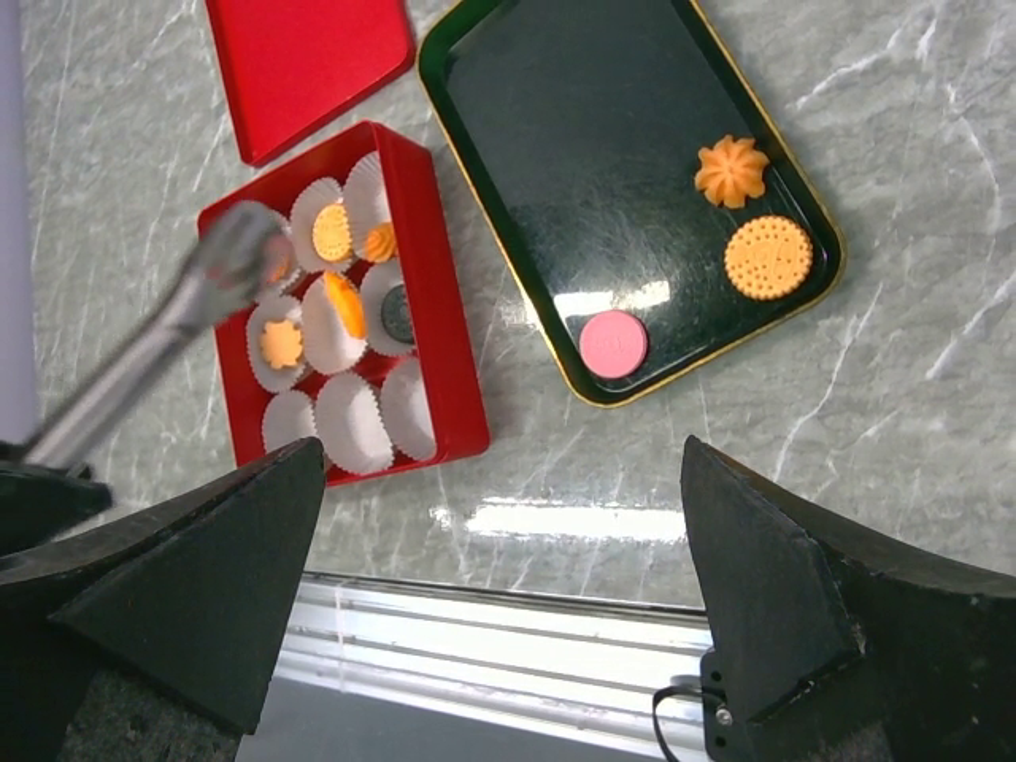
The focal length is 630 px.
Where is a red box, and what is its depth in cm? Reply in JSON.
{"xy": [442, 350], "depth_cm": 43.4}
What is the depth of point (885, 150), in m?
0.348
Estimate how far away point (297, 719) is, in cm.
55.0
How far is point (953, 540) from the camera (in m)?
0.334
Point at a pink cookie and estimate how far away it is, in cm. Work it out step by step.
Location: (611, 342)
Edges: (613, 310), (613, 378)
Size in the image = 378 - 310 = 68 px
True size ≈ 4.5 cm
Depth = focal length · true size / size in the image = 630 · 4.5 / 68 = 41.7 cm
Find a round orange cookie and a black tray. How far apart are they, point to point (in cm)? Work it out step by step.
Round orange cookie: pixel (767, 261), depth ≈ 36.2 cm
Black tray: pixel (577, 107), depth ≈ 42.9 cm
Difference in the image plane ≈ 15.8 cm
Depth difference = 42.9 - 36.2 = 6.7 cm
Distance = √(difference in the image plane² + depth difference²) = √(15.8² + 6.7²) = 17.2 cm
